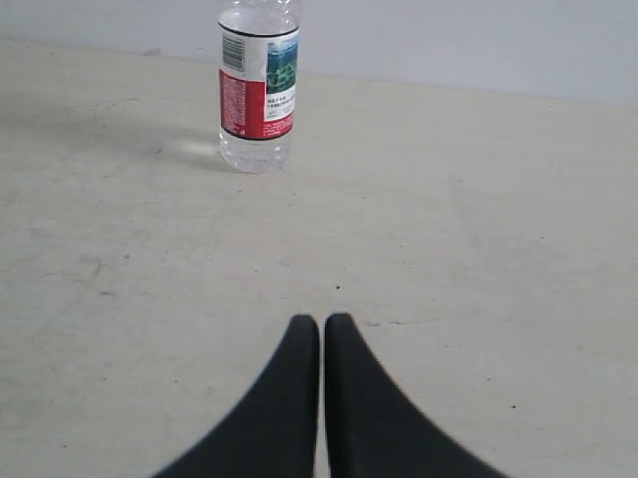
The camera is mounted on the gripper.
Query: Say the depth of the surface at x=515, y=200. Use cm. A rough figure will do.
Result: 50 cm
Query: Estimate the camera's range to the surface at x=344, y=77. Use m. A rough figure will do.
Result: 0.68 m
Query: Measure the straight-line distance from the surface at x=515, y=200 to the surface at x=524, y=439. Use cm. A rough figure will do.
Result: 25 cm
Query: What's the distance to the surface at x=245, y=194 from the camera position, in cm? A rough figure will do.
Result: 47 cm
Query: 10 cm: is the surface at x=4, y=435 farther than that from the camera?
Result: Yep
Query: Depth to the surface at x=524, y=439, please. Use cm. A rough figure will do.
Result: 31 cm
